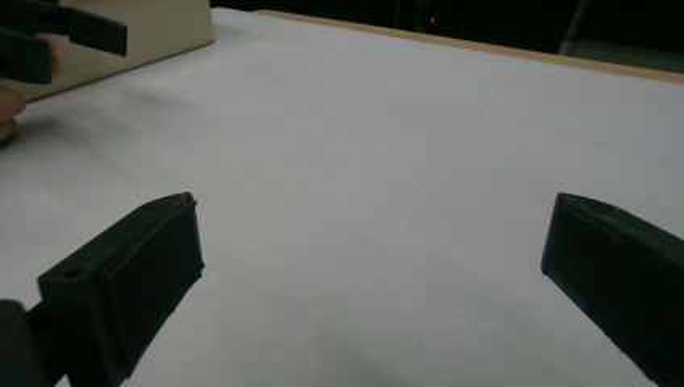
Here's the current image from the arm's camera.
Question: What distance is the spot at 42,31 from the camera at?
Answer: Roughly 9.5 inches.

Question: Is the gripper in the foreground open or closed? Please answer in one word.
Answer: Open

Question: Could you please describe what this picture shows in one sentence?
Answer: Two dark gripper fingers are held apart over a mostly empty white surface, with a beige box-like object, part of a hand and other dark finger-like parts at the upper left.

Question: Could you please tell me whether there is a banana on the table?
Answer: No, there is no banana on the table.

